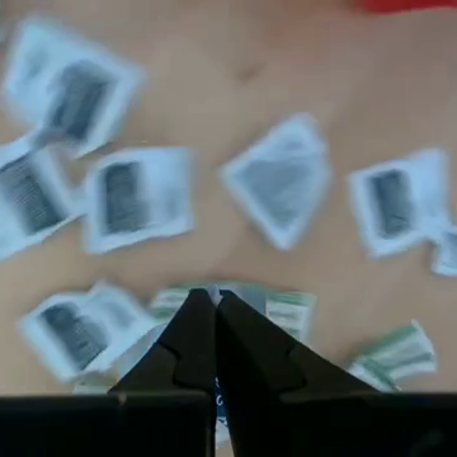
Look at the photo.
[request] Estimate the small packet located at (137,179)'s real width, not how big it looks in the image. Report lengths in metres. Just the number.
[reply] 0.051
[request] Compute the depth of the small packet located at (137,179) in camera coordinates. Report lengths in metres. Just the number.
[reply] 0.198
[request] Width across the white packet located at (276,178), please. Report lengths in metres. Just the number.
[reply] 0.052
[request] Tell me the distance from the viewpoint to the white packet located at (276,178). Report lengths in metres. Just the number.
[reply] 0.211
